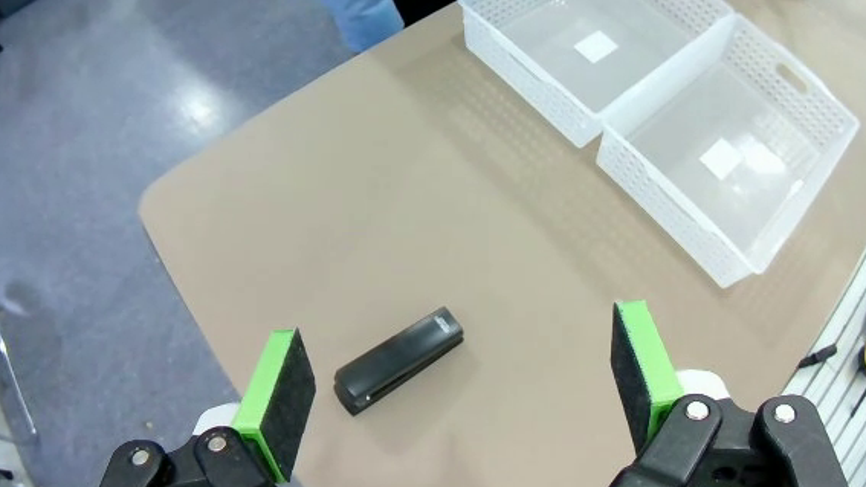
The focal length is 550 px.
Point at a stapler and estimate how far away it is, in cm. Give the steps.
Pixel: (397, 359)
Edge pixels: (339, 398), (456, 320)
Apparent size = sqrt((456 - 339)**2 + (398 - 320)**2) = 141 px
Real size ~ 11.7 cm
Depth = focal length * real size / apparent size = 550 * 11.7 / 141 = 45.6 cm
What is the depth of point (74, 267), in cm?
146.7
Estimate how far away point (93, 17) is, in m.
2.064
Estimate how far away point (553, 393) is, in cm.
45.7
